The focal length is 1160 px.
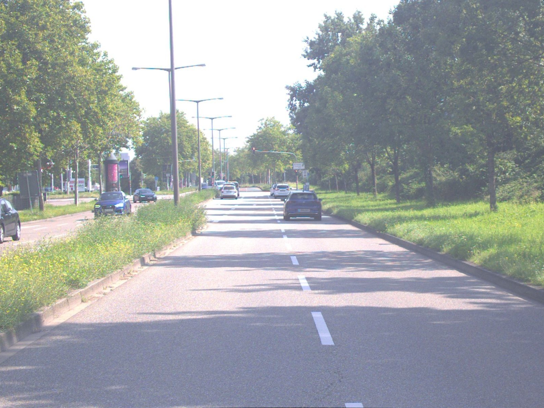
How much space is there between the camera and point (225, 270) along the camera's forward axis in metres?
21.4

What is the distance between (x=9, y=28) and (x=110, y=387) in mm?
55080

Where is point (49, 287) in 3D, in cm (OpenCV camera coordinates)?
(-247, 93, 1300)

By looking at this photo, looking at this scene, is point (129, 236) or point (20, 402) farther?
point (129, 236)

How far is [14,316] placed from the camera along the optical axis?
1116cm

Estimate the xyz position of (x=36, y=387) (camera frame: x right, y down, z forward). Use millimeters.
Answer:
(-1812, 1403, 8986)

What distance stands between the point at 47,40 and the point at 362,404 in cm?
5617

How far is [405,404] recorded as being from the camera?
8286mm

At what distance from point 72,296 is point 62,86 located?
5281 cm

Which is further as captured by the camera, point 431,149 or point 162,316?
point 431,149

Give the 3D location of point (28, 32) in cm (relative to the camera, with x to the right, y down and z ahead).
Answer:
(-1313, -918, 6306)

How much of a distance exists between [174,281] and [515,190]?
111 ft

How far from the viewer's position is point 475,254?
72.9 feet

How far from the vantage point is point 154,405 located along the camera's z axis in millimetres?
8268

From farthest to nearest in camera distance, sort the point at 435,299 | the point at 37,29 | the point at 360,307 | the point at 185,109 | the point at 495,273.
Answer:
the point at 37,29, the point at 185,109, the point at 495,273, the point at 435,299, the point at 360,307

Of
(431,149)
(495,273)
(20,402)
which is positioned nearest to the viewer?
(20,402)

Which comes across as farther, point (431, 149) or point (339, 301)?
point (431, 149)

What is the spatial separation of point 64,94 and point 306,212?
19.0m

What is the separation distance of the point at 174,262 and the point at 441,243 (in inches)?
262

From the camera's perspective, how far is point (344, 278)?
19.4 metres

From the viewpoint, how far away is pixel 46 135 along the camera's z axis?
72.2m

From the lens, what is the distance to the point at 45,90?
64.7 m

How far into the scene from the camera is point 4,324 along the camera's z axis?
11.0 metres
